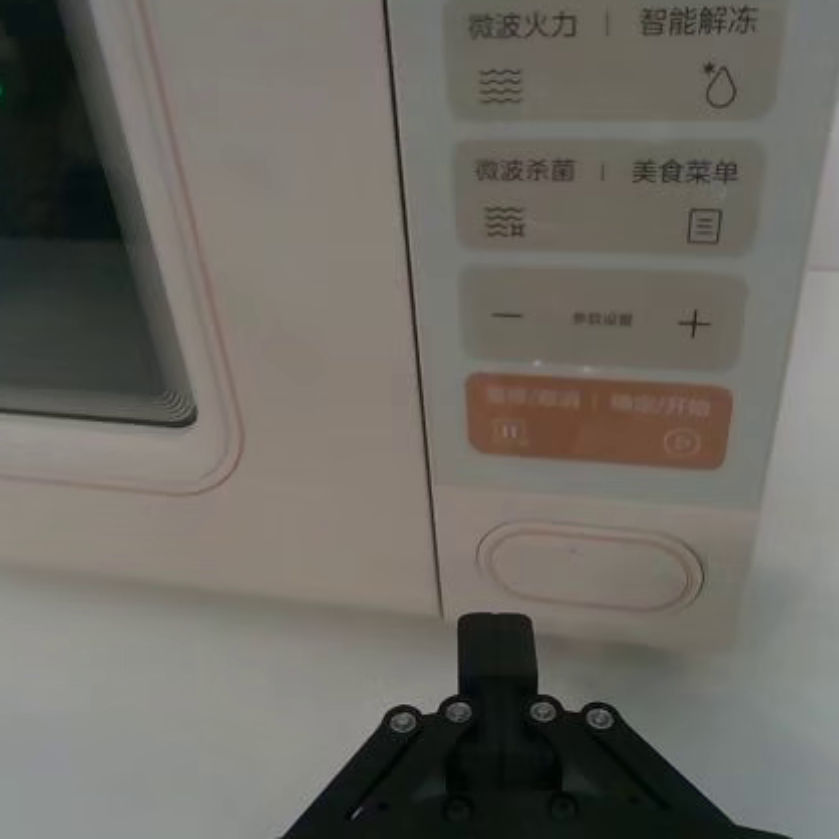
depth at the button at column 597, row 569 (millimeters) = 205
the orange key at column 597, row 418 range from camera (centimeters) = 18.1
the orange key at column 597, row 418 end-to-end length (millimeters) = 60
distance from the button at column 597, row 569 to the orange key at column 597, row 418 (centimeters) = 4.7
